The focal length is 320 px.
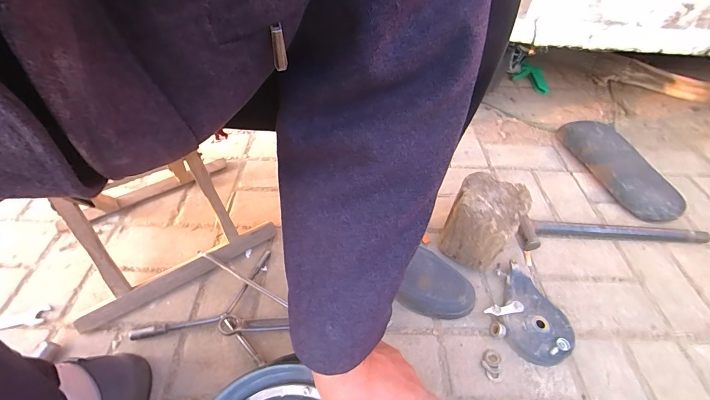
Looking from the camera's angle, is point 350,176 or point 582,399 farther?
point 582,399

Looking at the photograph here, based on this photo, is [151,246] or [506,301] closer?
[506,301]

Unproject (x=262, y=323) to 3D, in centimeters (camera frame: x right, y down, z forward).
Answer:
(-14.4, 19.3, 50.4)

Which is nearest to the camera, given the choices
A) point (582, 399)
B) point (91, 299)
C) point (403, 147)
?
point (403, 147)

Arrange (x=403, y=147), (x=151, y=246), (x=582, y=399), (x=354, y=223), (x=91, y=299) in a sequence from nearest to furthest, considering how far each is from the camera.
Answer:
(x=403, y=147), (x=354, y=223), (x=582, y=399), (x=91, y=299), (x=151, y=246)

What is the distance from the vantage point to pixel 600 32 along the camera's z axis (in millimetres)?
768

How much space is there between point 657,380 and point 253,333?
63.2 cm

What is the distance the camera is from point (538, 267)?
623 millimetres

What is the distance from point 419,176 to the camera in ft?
0.70

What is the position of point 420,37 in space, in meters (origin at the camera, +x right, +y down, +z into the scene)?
(0.037, -0.092, 0.182)

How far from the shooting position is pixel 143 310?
0.53 metres

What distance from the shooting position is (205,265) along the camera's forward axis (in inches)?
22.22

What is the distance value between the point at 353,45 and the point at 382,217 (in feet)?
0.35

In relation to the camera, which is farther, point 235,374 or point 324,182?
point 235,374

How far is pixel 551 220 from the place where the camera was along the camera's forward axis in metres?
0.71

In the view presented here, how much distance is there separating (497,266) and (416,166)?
0.46 m

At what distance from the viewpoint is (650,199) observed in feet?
2.39

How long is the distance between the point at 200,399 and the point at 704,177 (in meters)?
1.22

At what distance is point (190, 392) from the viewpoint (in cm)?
45.2

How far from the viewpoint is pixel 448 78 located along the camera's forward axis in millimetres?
191

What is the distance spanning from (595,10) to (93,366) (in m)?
1.14

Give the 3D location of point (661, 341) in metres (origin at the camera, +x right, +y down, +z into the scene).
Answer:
(0.518, 0.239, 0.544)

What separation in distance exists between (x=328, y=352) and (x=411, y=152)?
0.535 feet
